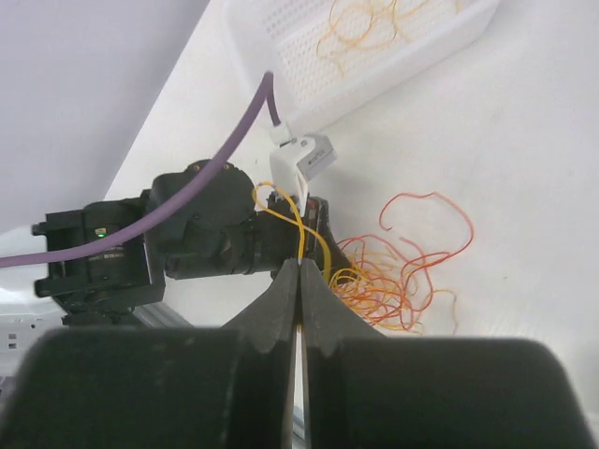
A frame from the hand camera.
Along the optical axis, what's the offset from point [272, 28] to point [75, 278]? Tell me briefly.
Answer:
Just about -35 cm.
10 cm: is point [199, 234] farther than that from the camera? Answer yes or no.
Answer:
yes
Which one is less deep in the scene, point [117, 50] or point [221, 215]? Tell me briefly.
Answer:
Point [221, 215] is closer.
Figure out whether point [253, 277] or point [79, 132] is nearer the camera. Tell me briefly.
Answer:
Closer: point [253, 277]
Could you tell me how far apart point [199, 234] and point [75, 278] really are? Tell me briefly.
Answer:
The distance is about 9 cm.
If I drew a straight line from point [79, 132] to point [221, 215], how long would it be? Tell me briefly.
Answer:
Somewhere around 59 cm.
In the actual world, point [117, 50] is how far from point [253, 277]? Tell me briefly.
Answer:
Straight line: 52 cm.
